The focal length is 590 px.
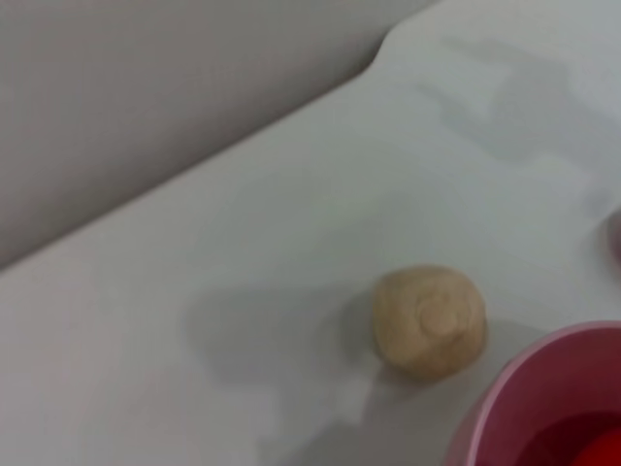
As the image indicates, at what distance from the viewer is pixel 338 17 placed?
1.312 feet

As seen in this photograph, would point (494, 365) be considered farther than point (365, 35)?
No

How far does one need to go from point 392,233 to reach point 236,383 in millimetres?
126

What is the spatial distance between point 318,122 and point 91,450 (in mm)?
243

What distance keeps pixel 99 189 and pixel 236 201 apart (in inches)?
3.41

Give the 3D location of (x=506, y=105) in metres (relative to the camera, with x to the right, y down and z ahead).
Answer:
(0.136, -0.088, 0.402)

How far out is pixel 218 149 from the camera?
1.375ft

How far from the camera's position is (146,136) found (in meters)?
0.37

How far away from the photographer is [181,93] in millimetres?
361

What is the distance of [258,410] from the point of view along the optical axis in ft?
0.99

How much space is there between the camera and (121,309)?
13.32 inches

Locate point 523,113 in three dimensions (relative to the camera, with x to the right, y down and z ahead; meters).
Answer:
(0.146, -0.082, 0.397)

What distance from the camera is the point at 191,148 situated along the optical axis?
400 millimetres

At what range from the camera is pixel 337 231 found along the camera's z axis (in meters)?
0.36

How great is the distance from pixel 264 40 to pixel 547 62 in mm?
204

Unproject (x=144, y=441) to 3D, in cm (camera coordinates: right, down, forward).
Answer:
(-8.0, 10.3, 29.8)

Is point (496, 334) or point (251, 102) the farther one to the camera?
point (251, 102)

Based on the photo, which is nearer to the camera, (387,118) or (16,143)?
(16,143)

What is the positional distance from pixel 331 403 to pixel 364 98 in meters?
0.21

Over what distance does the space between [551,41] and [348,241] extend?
8.96 inches

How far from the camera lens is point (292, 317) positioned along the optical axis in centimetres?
32.9
